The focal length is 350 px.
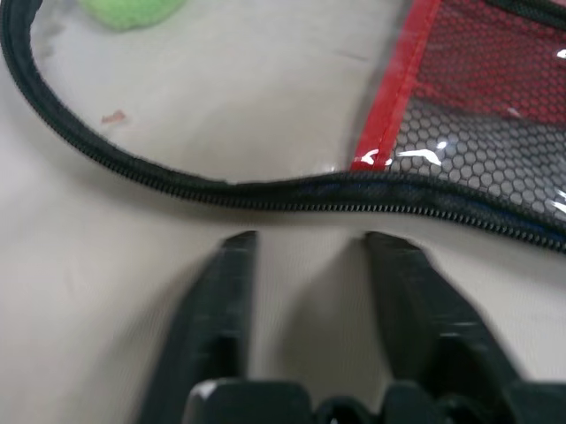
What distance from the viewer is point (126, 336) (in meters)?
0.09

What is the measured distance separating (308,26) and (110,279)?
12.3 centimetres

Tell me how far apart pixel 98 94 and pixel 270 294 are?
0.10 m

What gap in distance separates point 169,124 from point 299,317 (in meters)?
0.08

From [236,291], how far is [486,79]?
0.12 metres

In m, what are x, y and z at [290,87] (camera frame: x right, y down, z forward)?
(0.002, -0.048, 0.131)

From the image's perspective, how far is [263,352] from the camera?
93mm

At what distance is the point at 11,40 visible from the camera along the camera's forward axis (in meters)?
0.12

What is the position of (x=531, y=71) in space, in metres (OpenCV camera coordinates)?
(0.094, -0.054, 0.131)

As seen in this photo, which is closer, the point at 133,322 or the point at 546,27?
the point at 133,322

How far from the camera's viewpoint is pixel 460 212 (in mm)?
104

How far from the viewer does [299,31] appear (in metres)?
0.14

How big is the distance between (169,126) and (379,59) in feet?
0.27

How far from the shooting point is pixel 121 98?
12.5 cm

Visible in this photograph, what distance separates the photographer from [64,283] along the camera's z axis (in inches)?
3.94

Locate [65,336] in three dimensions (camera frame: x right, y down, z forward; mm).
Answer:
(-60, 33, 94)

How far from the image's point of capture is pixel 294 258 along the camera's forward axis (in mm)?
105

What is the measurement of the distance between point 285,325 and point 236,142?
0.06m

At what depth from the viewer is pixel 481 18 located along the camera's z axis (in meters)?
0.14
